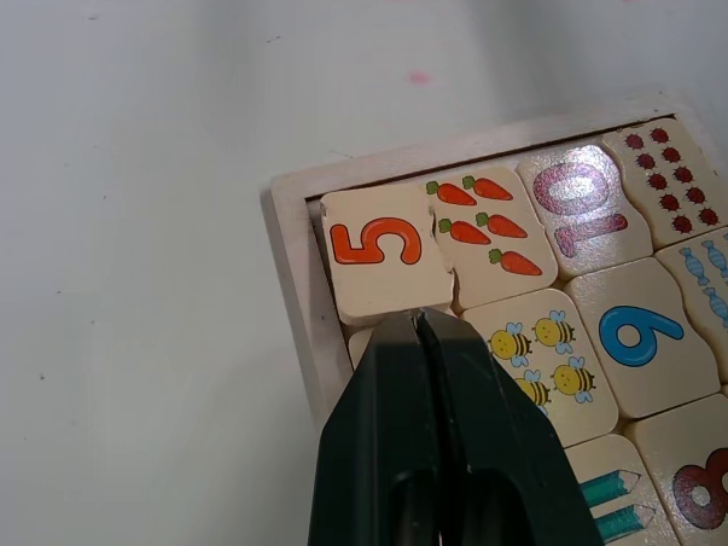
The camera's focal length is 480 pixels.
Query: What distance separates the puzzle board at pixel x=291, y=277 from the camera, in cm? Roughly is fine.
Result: 12 cm.
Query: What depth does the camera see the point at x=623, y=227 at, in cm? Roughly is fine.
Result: 12 cm.
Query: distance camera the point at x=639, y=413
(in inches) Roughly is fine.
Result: 4 in.
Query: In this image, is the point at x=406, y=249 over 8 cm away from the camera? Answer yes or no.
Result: Yes.
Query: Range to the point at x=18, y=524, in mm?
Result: 99 mm.
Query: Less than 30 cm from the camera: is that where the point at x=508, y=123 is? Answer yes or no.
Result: Yes.
